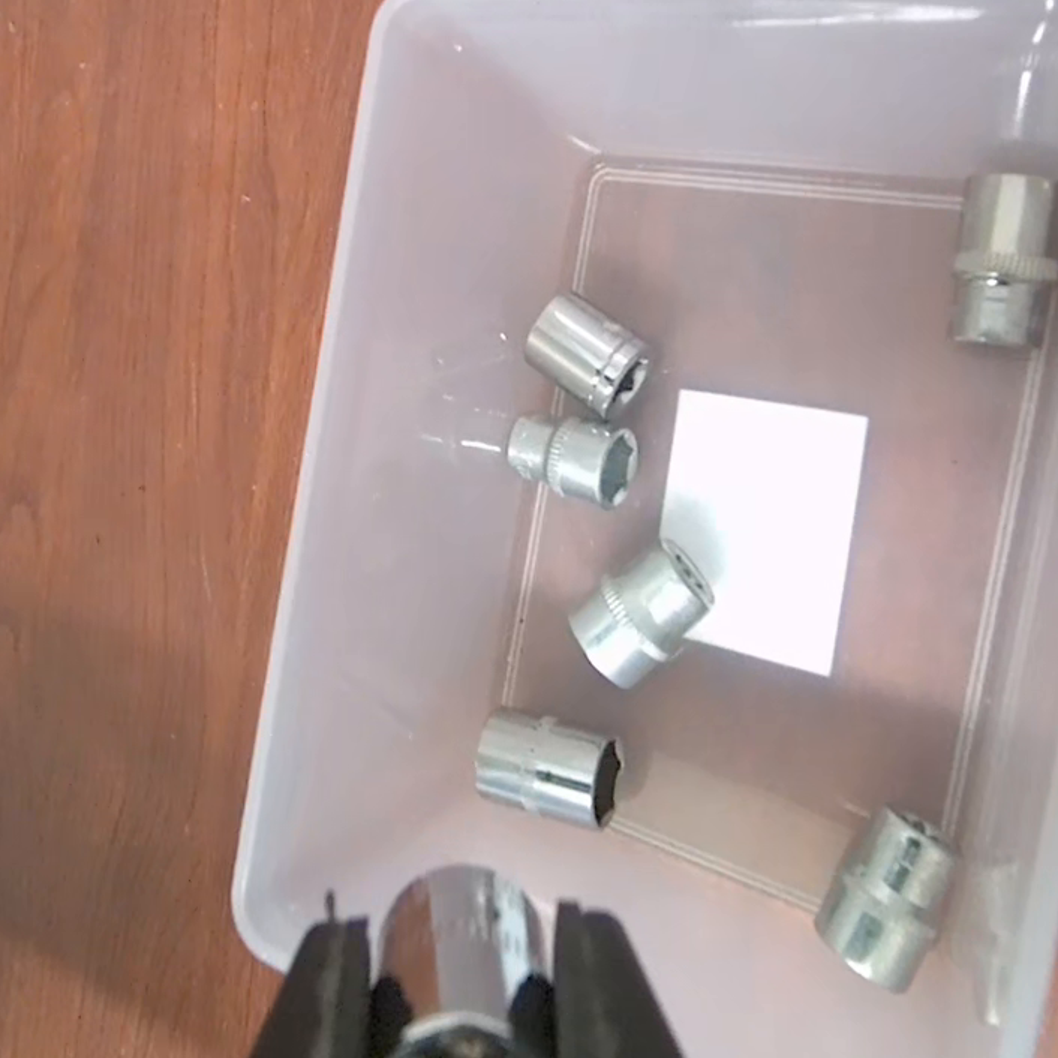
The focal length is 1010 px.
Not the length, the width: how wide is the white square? 36 millimetres.
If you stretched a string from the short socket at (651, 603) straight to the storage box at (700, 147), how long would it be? 82 millimetres.
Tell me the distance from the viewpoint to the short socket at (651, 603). 194 millimetres.
